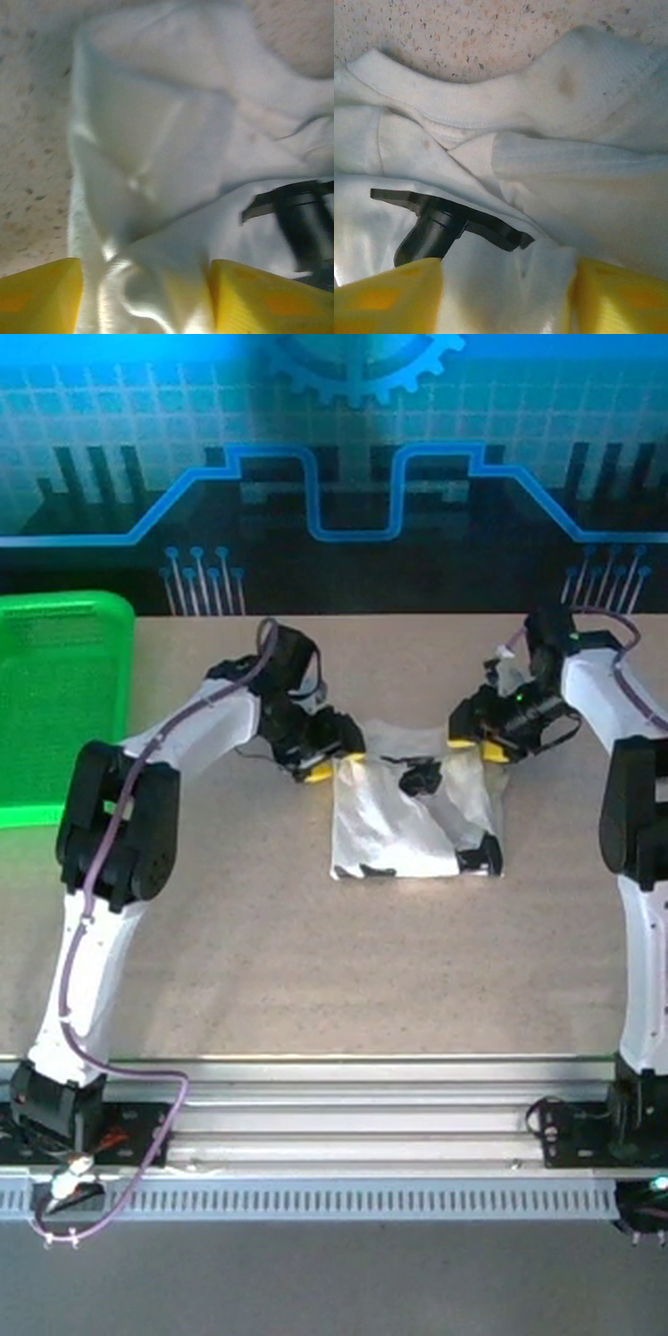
Question: how far forward along the tool axis is the t-shirt @ (x=148, y=142) relative to the finger tips
Answer: Roughly 0.027 m.

Question: How far to the left or right of where the gripper is pointing is the t-shirt @ (x=148, y=142)?
Answer: Approximately 0.001 m to the right.

